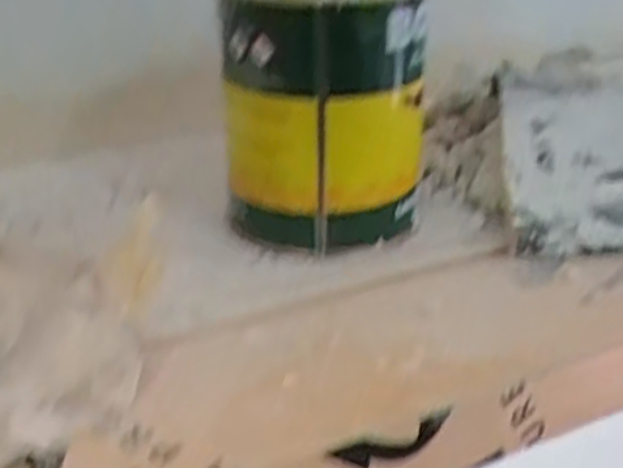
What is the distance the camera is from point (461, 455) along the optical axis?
370 millimetres

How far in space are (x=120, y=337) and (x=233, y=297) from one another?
0.06 meters

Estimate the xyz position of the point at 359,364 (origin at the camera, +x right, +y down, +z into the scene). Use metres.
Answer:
(0.020, 0.055, 0.383)

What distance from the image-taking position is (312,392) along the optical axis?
0.36 m

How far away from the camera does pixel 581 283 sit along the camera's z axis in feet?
1.47

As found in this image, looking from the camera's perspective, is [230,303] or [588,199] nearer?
[230,303]

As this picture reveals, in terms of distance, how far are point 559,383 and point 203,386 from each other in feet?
0.50

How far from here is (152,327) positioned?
39.3 centimetres

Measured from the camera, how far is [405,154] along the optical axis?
0.46 meters

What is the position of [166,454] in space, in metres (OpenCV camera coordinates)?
(-0.053, 0.081, 0.334)

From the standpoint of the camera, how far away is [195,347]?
0.39 meters

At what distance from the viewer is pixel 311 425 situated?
1.137 ft

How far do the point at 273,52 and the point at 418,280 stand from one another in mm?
129

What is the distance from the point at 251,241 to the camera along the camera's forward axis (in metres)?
0.47

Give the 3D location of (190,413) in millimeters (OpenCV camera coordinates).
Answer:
(-47, 70, 355)

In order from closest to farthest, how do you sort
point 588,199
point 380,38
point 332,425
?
point 332,425 < point 380,38 < point 588,199

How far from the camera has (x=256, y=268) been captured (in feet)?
1.48

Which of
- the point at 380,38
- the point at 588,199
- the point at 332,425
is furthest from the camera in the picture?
the point at 588,199

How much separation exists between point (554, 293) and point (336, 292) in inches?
4.18

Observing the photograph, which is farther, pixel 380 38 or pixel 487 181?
pixel 487 181

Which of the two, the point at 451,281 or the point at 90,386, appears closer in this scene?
the point at 90,386

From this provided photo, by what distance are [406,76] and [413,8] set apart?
1.37 inches

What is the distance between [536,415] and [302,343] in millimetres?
105
